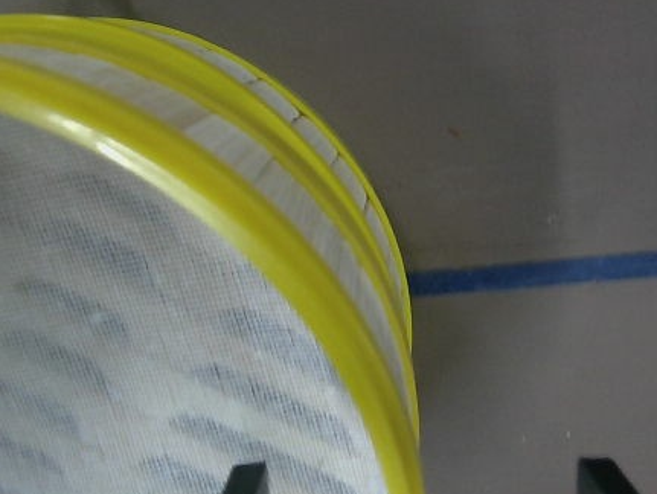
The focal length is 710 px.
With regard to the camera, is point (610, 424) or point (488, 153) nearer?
point (488, 153)

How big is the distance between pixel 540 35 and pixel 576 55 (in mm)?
15

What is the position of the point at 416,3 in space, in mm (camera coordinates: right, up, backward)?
(30, 84, -242)

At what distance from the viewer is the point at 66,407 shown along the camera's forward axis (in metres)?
0.192

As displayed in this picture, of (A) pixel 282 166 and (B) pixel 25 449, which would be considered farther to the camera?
(B) pixel 25 449

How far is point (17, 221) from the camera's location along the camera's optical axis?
0.176m

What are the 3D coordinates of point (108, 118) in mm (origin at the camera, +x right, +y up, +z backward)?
(-40, 24, -133)

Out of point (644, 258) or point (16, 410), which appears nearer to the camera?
point (16, 410)

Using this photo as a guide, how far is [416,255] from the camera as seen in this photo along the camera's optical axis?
26.3cm

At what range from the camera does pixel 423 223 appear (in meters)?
0.260

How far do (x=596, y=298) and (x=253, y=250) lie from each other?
17.3 centimetres

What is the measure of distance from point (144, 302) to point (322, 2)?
0.126 m

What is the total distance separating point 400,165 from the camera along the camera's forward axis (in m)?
0.256

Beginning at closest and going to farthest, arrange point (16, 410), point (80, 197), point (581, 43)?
point (80, 197)
point (16, 410)
point (581, 43)

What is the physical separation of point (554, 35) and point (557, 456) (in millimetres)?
161

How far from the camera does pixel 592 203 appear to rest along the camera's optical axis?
0.830 feet

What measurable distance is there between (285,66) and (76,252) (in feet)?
0.356

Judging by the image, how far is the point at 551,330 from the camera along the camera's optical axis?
0.266 metres

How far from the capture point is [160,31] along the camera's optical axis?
0.239 metres

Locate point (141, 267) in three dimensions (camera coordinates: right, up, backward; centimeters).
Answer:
(-4.6, -0.5, -17.8)

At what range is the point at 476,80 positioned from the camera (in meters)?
0.246

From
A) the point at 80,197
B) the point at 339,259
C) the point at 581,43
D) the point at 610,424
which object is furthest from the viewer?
the point at 610,424

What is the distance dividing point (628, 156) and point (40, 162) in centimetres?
19.1
